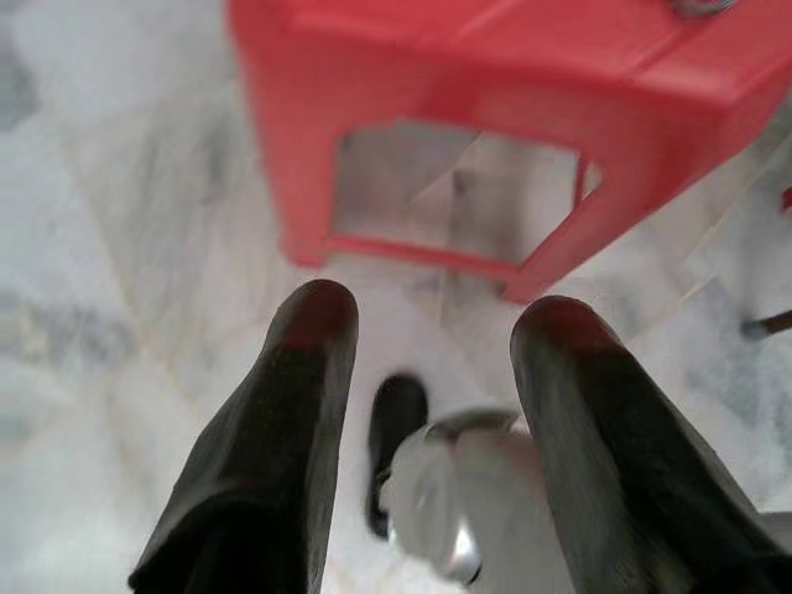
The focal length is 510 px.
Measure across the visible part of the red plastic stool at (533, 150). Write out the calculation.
True size ≈ 26.0 cm
Edge pixels: (262, 150), (739, 150)
Apparent size = 739 - 262 = 477 px
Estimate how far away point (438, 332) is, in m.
0.65
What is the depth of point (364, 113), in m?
0.24
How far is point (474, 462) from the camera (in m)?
0.26
